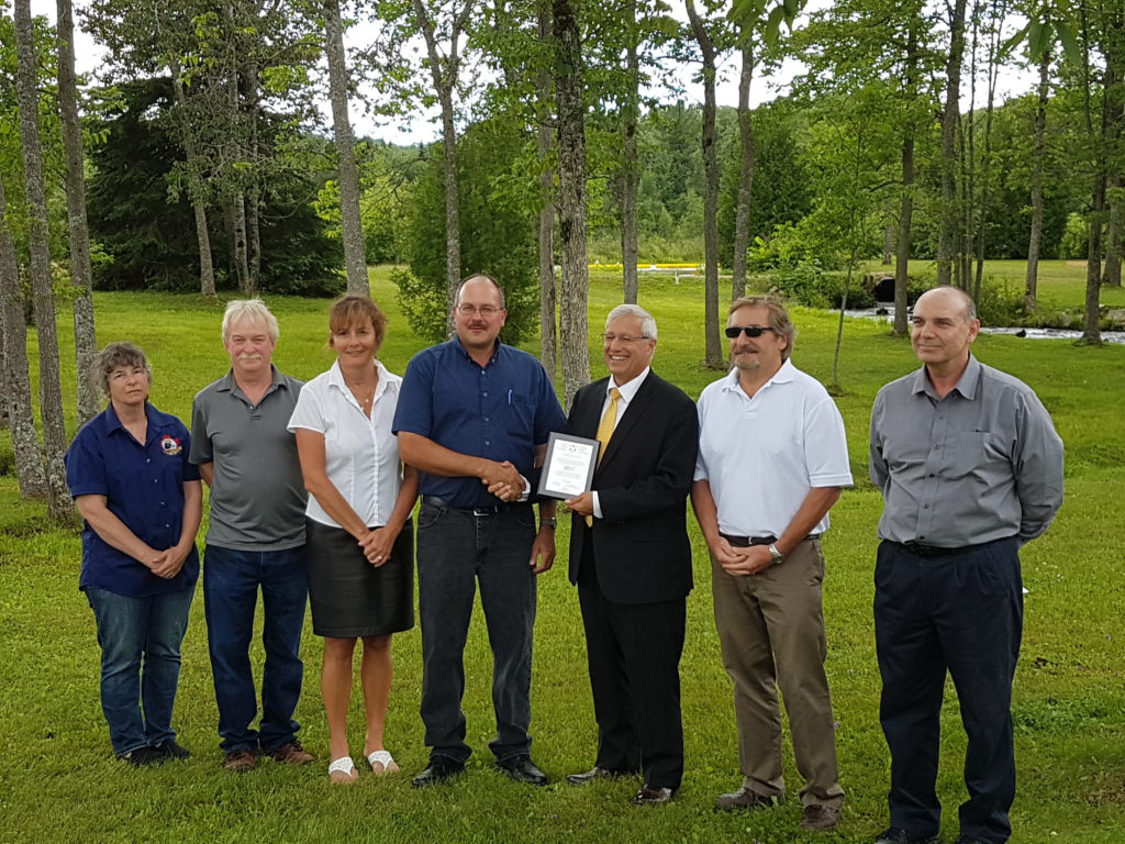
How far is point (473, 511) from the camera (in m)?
2.96
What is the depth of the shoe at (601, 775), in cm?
303.7
